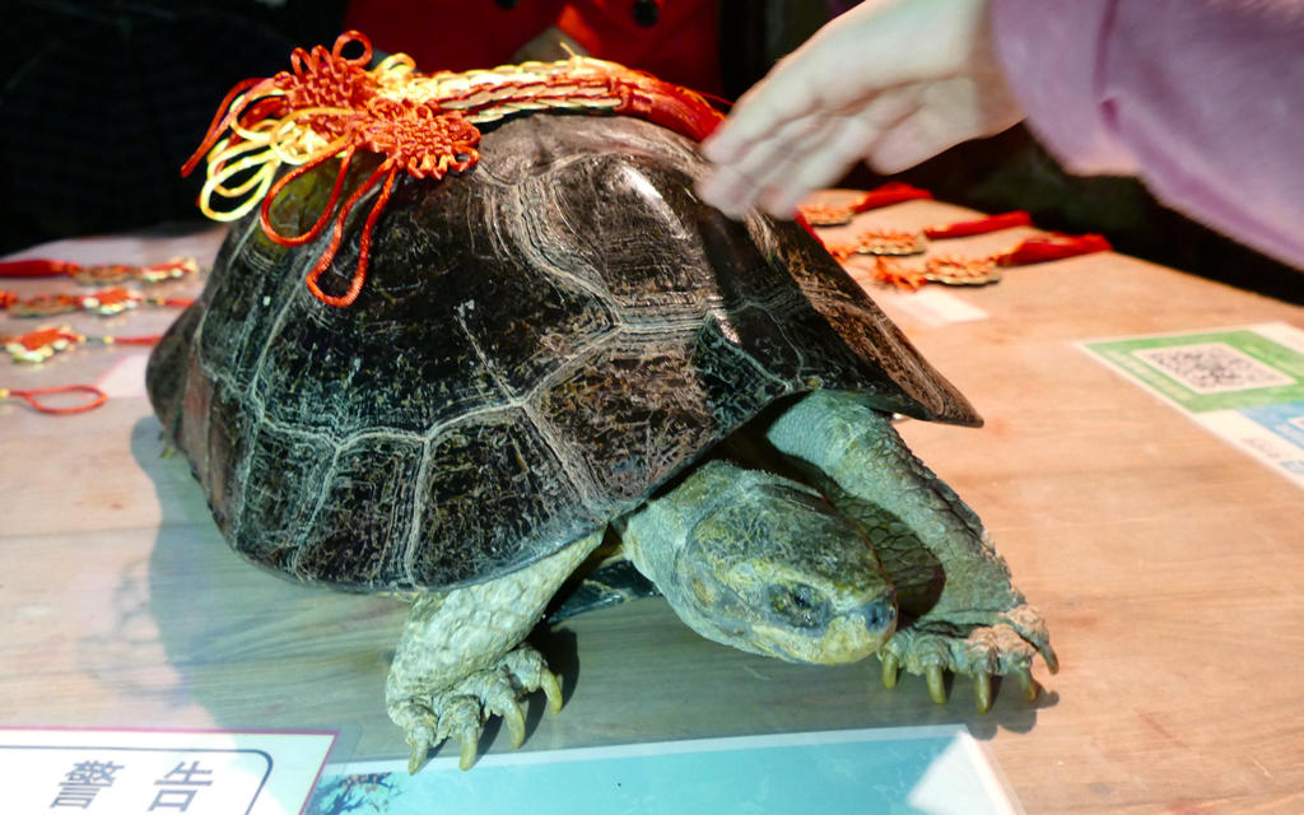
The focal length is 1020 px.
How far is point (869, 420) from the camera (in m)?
0.547
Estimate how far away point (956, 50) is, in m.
0.374
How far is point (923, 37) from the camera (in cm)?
37.8
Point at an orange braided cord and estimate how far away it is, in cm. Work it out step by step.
Location: (400, 129)
Opposite edges: (185, 164), (702, 98)
Apparent size = √((702 - 185)² + (164 - 98)²) = 521 px
Physical size ≈ 30.0 cm
Depth = focal length · physical size / apparent size = 1020 · 30.0 / 521 = 58.7 cm
